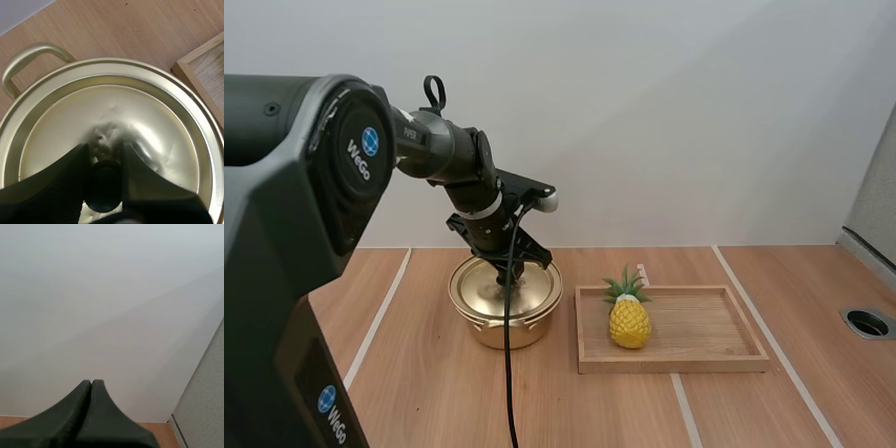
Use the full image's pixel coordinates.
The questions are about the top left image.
[request] The lid near x=113, y=122 is it farther from camera than the spot at pixel x=110, y=41?
[reply] no
[request] The spot at pixel x=186, y=32 is it farther from camera than the spot at pixel x=123, y=75?
[reply] yes
[request] The spot at pixel x=108, y=12 is it farther from camera than the spot at pixel x=223, y=41?
[reply] yes
